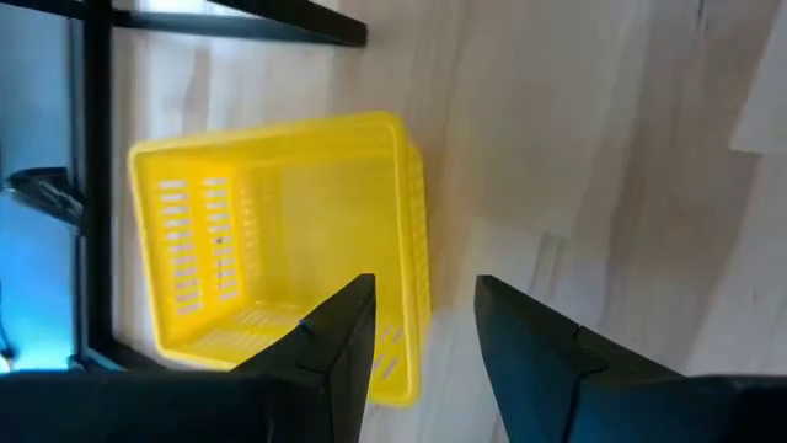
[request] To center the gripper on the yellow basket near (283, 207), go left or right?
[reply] left
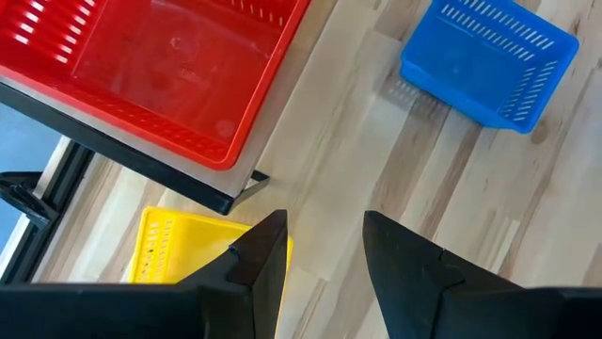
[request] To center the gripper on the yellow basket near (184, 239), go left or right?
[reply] left
